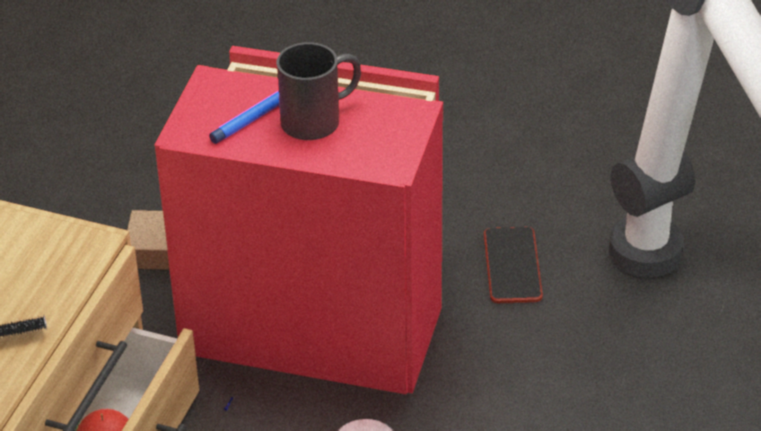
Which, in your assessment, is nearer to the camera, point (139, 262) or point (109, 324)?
point (109, 324)

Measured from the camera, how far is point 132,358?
8.352 ft

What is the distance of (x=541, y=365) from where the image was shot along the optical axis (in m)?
2.59

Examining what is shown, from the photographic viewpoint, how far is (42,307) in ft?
7.63

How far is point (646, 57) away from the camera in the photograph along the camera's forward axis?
308.5cm

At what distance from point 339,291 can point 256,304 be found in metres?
0.12

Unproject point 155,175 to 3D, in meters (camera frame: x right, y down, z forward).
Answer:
(-0.328, -0.058, 2.892)

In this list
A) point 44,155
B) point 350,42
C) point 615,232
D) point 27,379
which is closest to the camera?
point 27,379

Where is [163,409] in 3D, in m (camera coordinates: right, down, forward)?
(-0.267, 0.240, 2.447)

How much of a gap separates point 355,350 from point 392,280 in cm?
14.4

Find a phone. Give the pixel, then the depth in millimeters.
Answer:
[512,265], 2726 millimeters

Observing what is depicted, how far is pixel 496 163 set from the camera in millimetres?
2900

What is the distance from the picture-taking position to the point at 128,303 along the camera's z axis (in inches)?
96.15

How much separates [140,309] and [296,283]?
19.8cm

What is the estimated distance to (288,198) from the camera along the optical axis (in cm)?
238.5

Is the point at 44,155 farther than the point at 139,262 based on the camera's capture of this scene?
Yes

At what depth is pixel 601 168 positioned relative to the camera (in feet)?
9.48

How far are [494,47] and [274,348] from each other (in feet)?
2.51
